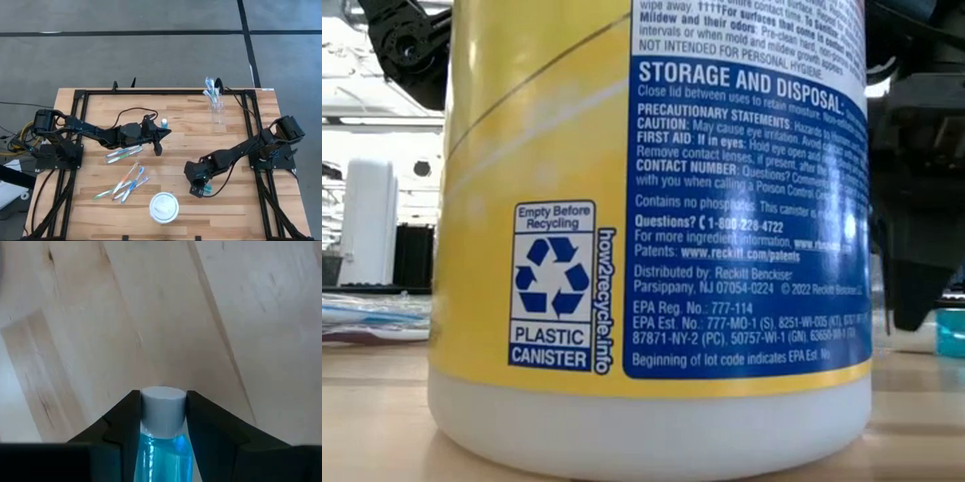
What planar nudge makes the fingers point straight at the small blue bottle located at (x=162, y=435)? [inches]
Shift it 0.1 in to the left and 0.4 in down.

